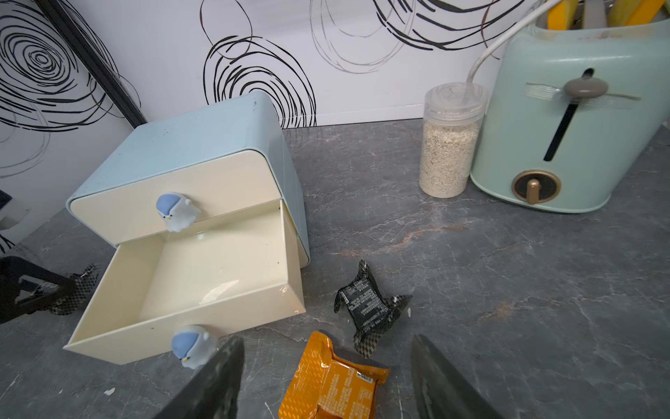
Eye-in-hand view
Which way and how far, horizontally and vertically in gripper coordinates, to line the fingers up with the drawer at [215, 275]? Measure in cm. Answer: 11.8cm to the left, then 7.8cm down
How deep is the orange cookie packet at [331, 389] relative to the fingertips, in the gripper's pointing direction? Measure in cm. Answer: 5.0cm
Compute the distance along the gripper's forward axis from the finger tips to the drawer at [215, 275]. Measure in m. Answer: 0.124m
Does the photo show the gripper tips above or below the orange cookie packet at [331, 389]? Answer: above
